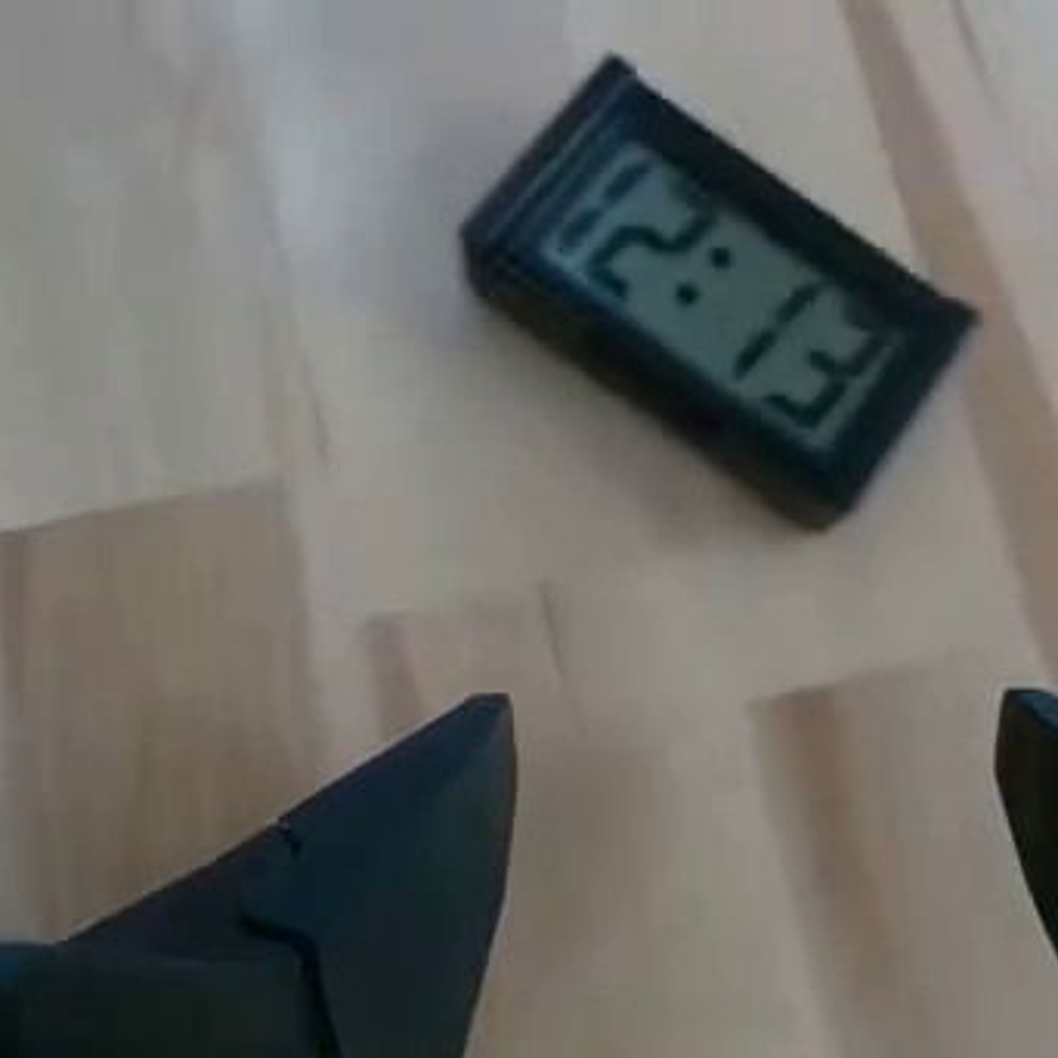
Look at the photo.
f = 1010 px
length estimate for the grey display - 4.6 cm
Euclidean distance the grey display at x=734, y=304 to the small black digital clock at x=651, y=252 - 1.3 cm
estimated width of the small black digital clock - 3.5 cm
